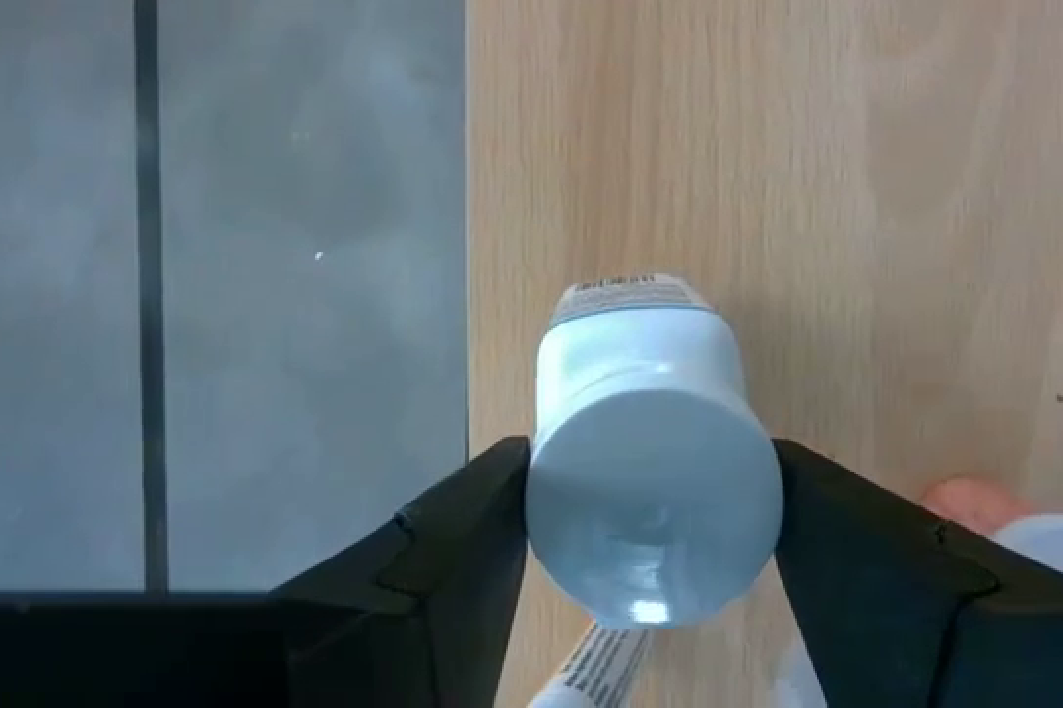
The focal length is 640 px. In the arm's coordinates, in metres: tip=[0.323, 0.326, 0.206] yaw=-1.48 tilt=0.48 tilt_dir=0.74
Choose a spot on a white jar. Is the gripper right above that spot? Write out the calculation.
White jar: pixel (656, 494)
Going straight down, the gripper lands at: (659, 470)
Gap right in the picture: about 0.004 m
Gap up in the picture: about -0.001 m
Picture right, in the arm's axes = (cos(yaw), sin(yaw)) = (cos(-1.48), sin(-1.48)) = (0.091, -0.996)
Picture up, in the arm's axes = (-sin(yaw), cos(yaw)) = (0.996, 0.091)
Move = gap right * picture right + gap up * picture up = 0.004 * (0.091, -0.996) + (-0.001) * (0.996, 0.091) = (-0.001, -0.004) m
New position = tip + move = (0.323, 0.326) + (-0.001, -0.004) = (0.322, 0.322) m
Distance to move = sqrt((-0.001)^2 + (-0.004)^2) = 0.004 m
Lined up (within 0.02 m)? 0.004 < 0.02, so yes
